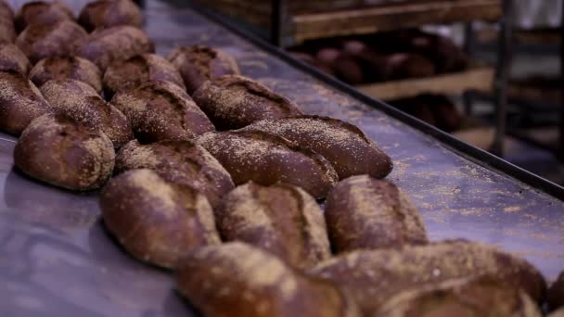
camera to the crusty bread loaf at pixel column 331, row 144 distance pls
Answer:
165.7 cm.
